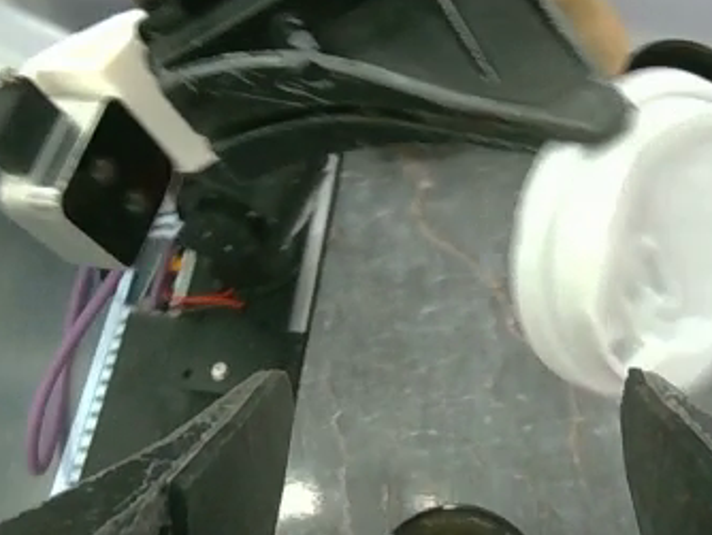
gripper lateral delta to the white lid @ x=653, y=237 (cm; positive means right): 5
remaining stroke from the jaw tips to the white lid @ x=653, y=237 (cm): 7
